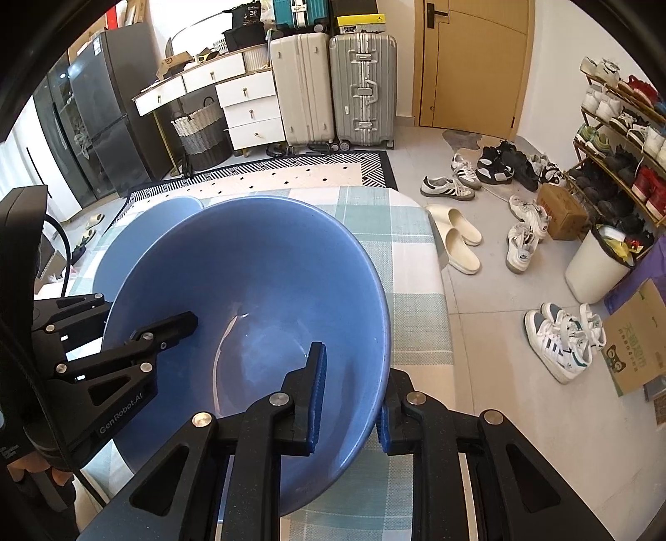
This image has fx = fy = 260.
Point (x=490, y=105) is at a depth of 175.3 cm.
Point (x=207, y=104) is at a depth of 156.5 cm.
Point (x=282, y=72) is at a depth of 120.8 cm.
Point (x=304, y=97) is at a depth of 139.0 cm.
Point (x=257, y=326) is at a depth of 20.0 cm.
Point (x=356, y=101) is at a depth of 141.8 cm.
